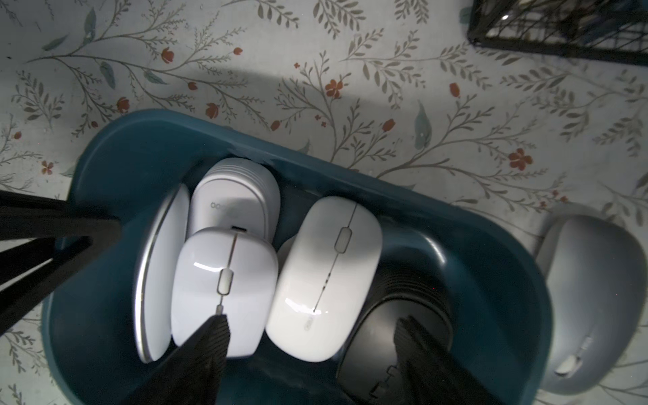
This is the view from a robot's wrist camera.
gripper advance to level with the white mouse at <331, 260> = 4.0 centimetres
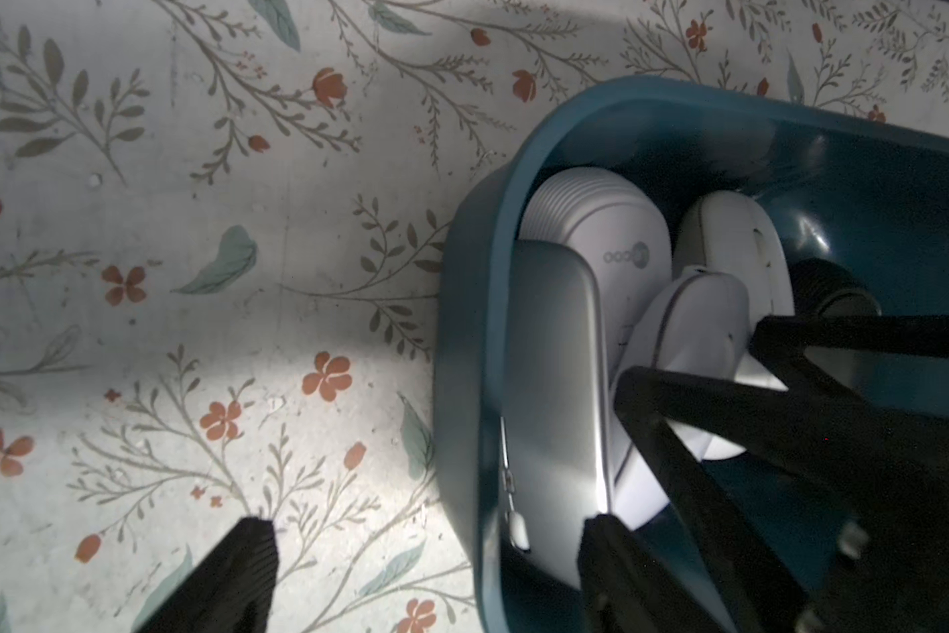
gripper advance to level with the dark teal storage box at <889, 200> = 13.2 centimetres
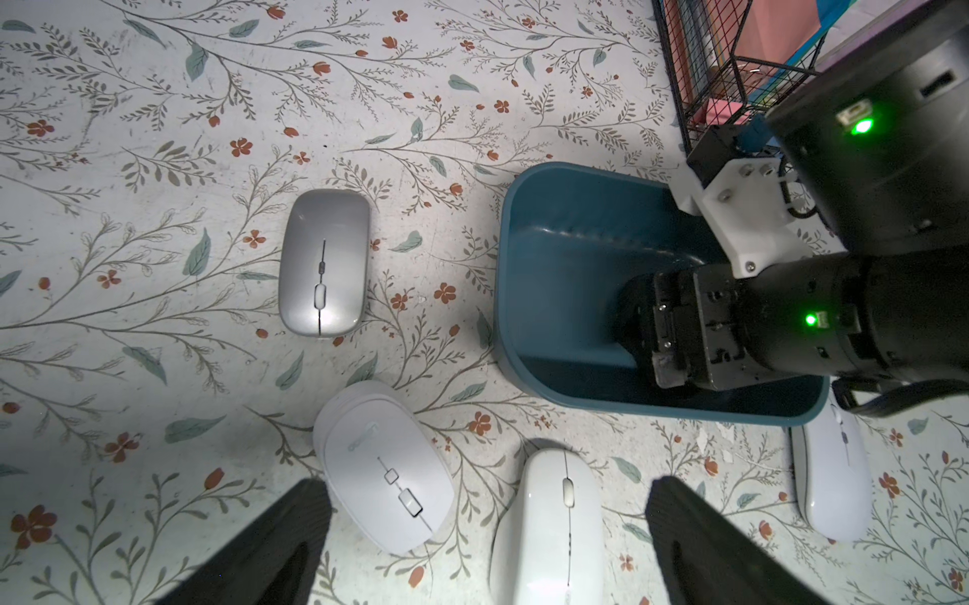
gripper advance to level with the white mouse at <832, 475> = 11.4 centimetres
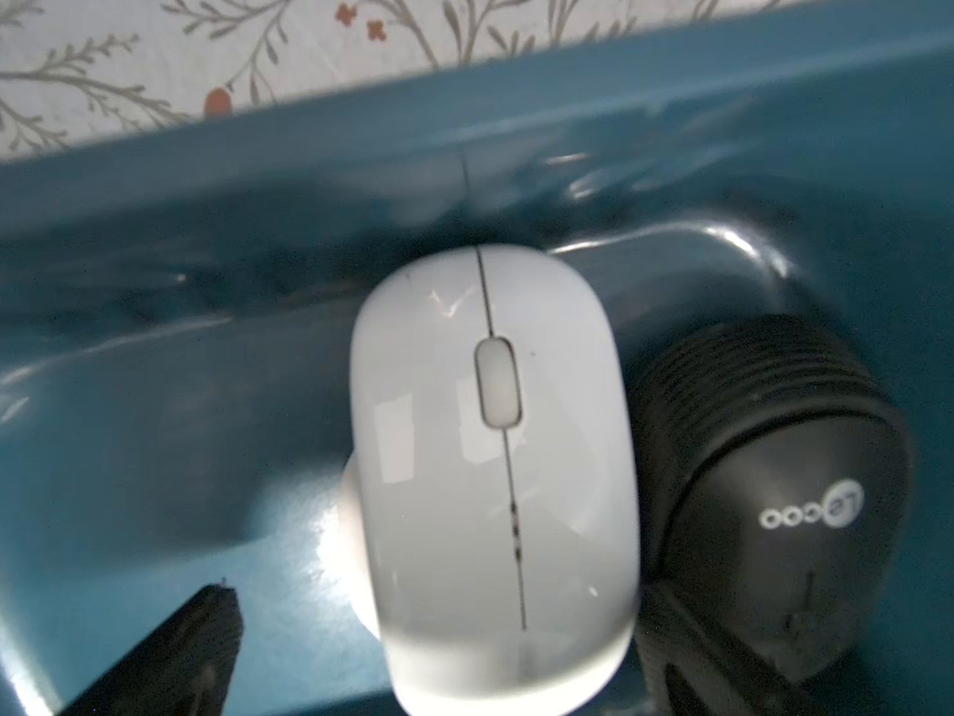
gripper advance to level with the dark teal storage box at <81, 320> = 2.5 centimetres
